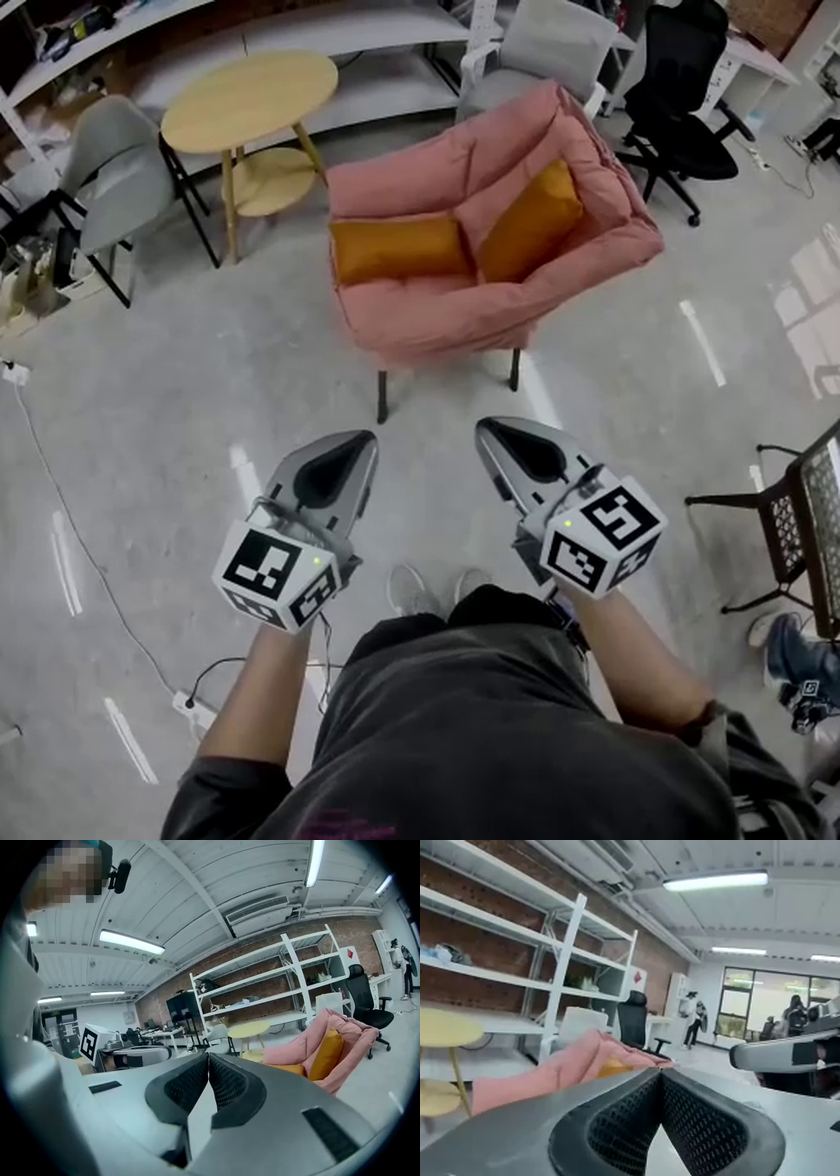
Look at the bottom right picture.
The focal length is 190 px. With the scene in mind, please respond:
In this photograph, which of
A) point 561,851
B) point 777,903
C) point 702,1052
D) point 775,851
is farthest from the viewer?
point 702,1052

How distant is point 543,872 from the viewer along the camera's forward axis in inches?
78.08

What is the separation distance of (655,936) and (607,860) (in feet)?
7.870

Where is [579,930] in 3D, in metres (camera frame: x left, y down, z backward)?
(0.753, -1.095, -2.633)

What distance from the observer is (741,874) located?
145.5 cm

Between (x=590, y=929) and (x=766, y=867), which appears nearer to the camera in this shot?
(x=766, y=867)

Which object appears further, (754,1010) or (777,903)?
(754,1010)

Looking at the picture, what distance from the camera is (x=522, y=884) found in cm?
144.2

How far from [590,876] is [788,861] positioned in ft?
8.289

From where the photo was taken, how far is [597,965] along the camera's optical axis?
116.19 inches

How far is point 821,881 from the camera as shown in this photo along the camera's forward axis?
1.173m

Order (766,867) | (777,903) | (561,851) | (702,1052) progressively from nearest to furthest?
(766,867)
(561,851)
(777,903)
(702,1052)

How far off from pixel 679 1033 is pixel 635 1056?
388.1 centimetres

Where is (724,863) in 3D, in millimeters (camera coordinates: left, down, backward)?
(-1121, -1734, -1769)

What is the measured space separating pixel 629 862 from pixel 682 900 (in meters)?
1.392

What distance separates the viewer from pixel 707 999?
569.8 cm

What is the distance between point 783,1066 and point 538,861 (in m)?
2.824

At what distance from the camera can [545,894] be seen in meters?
1.599

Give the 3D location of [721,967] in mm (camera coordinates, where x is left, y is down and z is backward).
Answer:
(-2815, -1194, -5450)

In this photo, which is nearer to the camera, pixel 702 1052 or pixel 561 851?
pixel 561 851

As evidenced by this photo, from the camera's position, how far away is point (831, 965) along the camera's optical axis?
3530 mm

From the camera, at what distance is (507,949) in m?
1.992

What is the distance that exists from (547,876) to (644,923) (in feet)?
6.550
